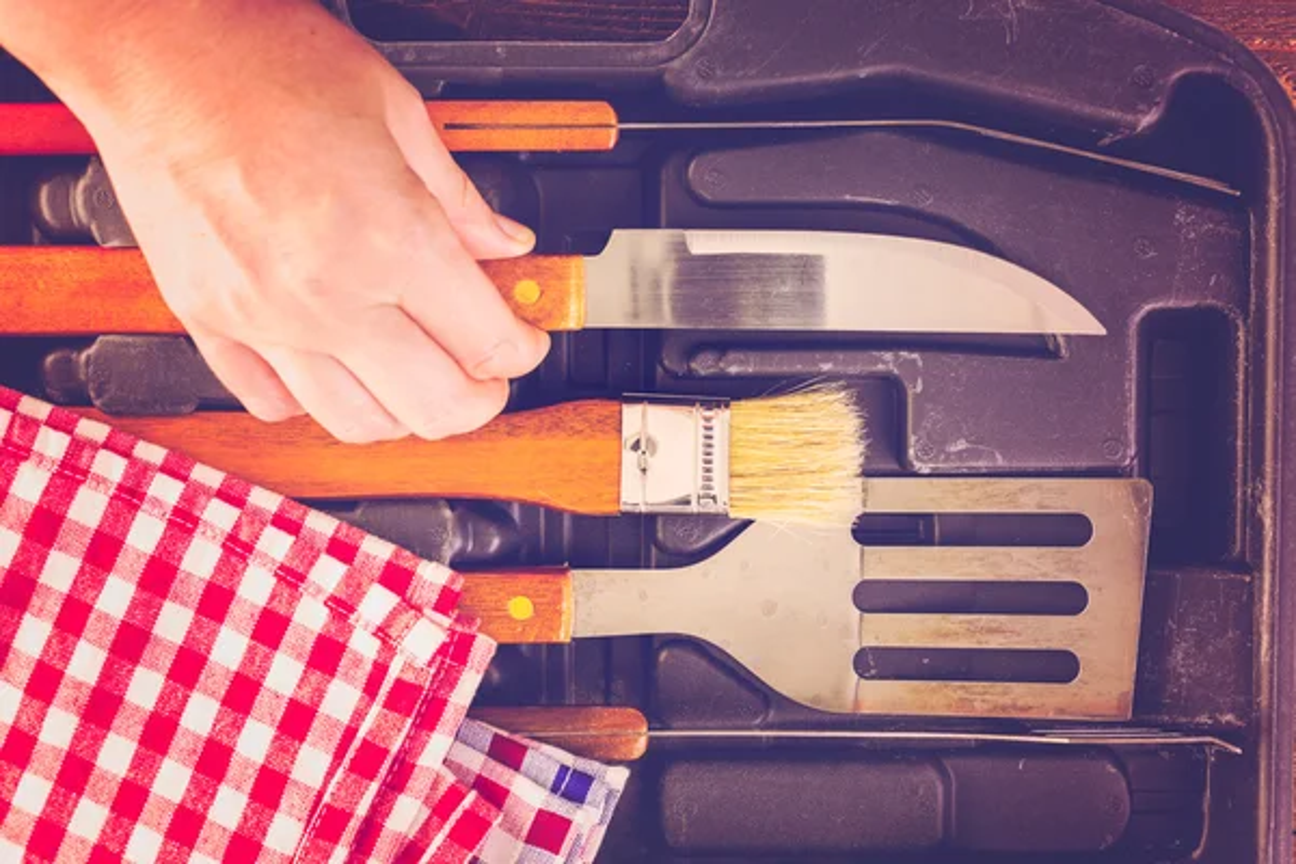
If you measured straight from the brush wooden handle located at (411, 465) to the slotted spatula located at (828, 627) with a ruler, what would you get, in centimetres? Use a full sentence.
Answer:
The brush wooden handle located at (411, 465) and the slotted spatula located at (828, 627) are 16.6 cm apart.
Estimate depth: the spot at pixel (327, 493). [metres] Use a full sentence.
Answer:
The spot at pixel (327, 493) lies at roughly 0.673 m from the camera.
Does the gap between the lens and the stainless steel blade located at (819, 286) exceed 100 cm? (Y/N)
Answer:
N
